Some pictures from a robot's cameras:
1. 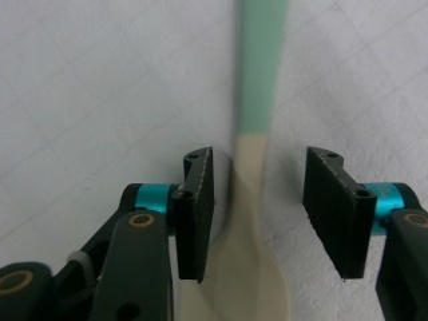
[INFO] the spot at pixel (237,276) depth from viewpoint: 10.7 centimetres.
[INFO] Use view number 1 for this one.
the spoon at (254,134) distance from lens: 10.5 centimetres.
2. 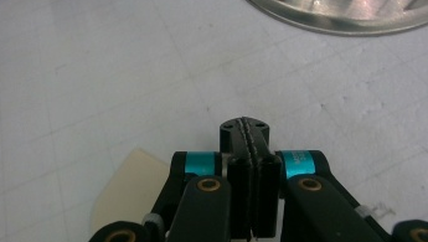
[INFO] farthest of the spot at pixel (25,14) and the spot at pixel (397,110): The spot at pixel (25,14).
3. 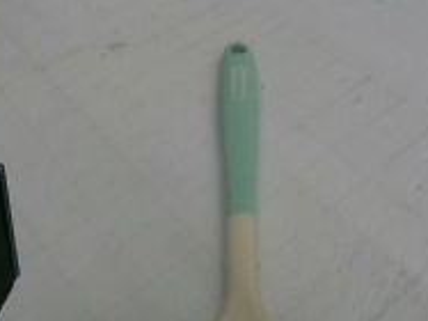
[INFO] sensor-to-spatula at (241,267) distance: 17.4 centimetres.
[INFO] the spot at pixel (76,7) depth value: 28.9 centimetres.
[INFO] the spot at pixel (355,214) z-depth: 18.9 centimetres.
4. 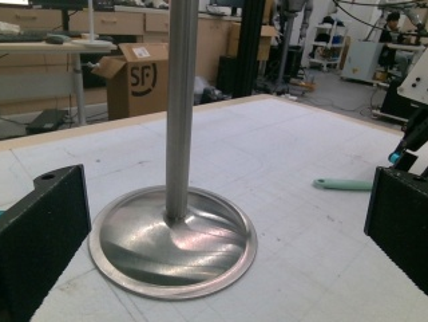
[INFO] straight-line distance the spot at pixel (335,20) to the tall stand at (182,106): 476.3 centimetres.
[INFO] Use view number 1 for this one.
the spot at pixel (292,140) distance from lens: 10.4 centimetres.
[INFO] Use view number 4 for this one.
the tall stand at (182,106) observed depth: 21.5 centimetres.
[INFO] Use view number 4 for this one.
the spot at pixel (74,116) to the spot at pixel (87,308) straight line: 231.7 centimetres.
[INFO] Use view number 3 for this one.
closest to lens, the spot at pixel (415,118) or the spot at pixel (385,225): The spot at pixel (385,225).
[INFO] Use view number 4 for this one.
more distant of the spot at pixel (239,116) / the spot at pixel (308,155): The spot at pixel (239,116).
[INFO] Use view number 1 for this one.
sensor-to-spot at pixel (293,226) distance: 10.5 centimetres.
